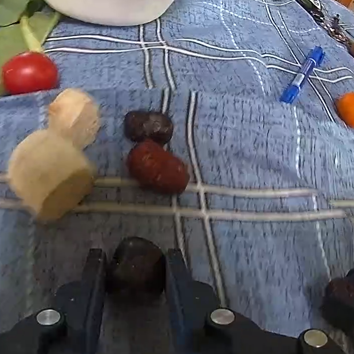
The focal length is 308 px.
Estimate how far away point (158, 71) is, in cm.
20.4
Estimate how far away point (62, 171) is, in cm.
12.1
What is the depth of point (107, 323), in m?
0.116
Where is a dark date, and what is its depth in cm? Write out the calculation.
Location: (138, 266)
Edge pixels: (136, 236), (136, 301)
Span in pixels = 301 - 236 = 65 px
Real span ≈ 2.6 cm
Depth = focal length · real span / span in pixels = 308 · 2.6 / 65 = 12.3 cm
